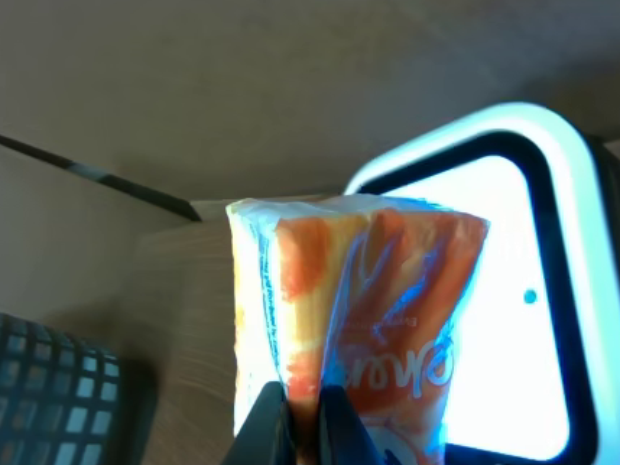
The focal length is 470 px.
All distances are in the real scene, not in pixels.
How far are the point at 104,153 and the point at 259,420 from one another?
556mm

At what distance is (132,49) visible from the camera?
0.249 meters

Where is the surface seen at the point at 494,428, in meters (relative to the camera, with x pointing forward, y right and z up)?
(0.117, 0.046, -0.049)

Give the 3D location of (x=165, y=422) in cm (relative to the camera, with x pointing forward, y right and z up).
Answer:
(45.5, -14.1, -18.6)

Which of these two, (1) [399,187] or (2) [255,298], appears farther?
(1) [399,187]

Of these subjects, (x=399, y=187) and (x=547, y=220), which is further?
(x=399, y=187)

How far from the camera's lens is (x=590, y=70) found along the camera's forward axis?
0.521 feet

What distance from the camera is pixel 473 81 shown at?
185mm

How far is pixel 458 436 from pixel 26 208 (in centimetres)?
85.7

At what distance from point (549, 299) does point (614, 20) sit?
88mm

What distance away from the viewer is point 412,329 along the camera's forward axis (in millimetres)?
97

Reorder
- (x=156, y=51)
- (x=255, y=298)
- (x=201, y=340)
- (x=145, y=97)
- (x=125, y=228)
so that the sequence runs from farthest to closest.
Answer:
(x=125, y=228)
(x=201, y=340)
(x=145, y=97)
(x=156, y=51)
(x=255, y=298)

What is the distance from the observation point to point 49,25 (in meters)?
0.255

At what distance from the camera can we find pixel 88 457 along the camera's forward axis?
1.471ft

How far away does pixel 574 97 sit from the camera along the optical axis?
177 millimetres

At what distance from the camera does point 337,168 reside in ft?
1.066

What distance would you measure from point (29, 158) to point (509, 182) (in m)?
0.875

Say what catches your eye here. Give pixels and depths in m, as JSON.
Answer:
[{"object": "white barcode scanner", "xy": [562, 311], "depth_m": 0.108}]
